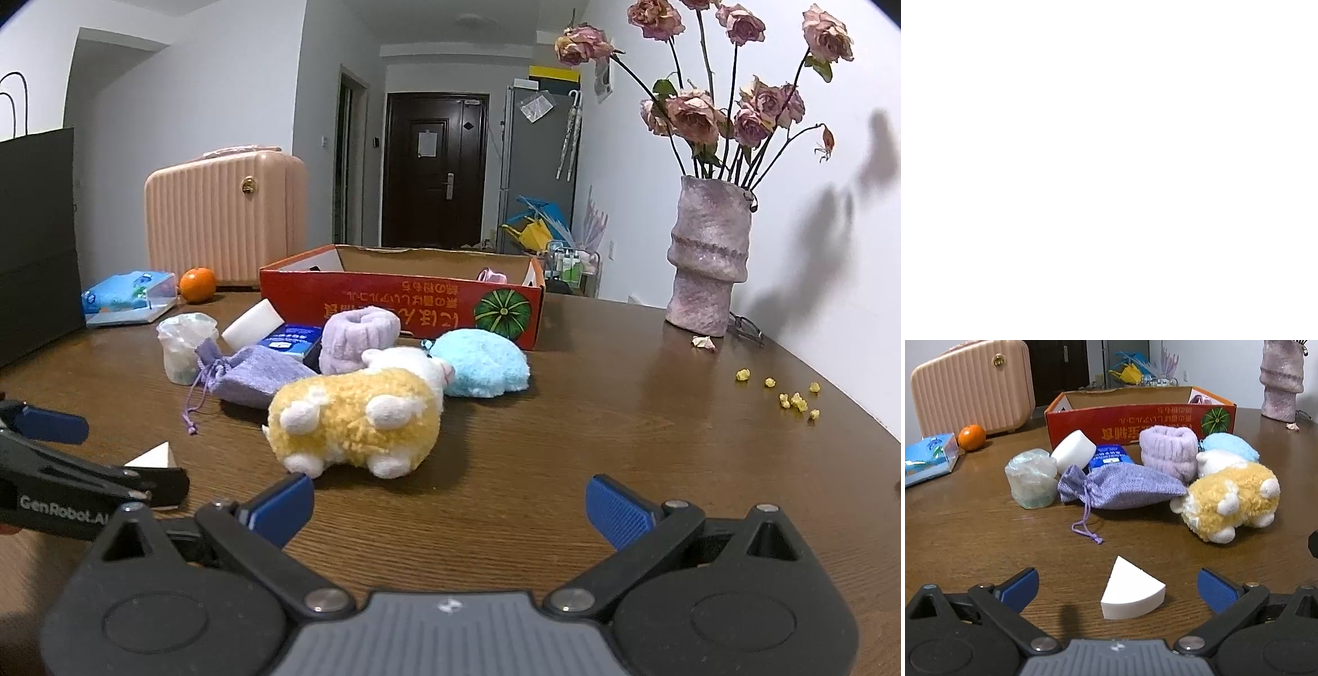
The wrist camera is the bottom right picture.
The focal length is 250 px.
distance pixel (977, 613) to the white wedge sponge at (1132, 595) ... 10 cm
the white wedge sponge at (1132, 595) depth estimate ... 15 cm
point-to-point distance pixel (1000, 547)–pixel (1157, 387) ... 52 cm
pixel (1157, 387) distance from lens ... 56 cm
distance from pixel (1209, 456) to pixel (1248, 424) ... 37 cm
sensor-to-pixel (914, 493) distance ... 35 cm
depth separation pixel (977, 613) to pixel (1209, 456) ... 17 cm
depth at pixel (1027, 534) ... 24 cm
